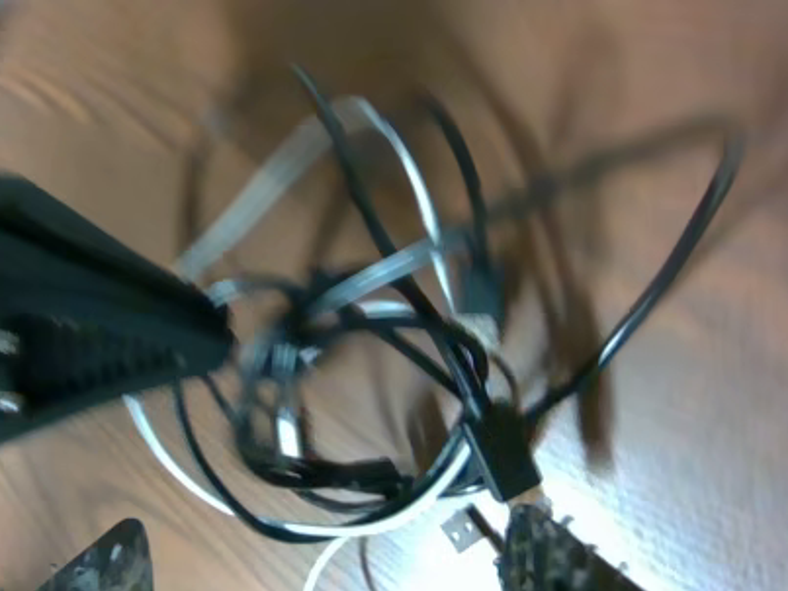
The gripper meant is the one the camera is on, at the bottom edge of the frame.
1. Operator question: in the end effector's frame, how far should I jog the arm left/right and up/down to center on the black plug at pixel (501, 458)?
53 mm right and 31 mm down
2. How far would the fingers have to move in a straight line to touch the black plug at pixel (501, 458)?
100 mm
